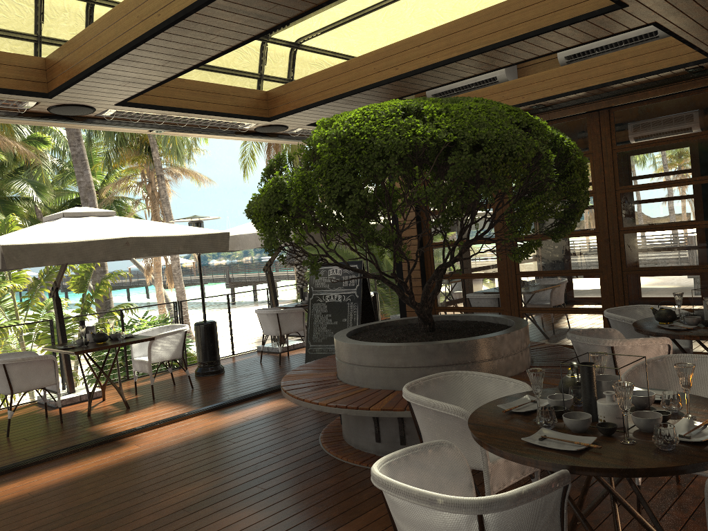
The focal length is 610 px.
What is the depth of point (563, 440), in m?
2.398
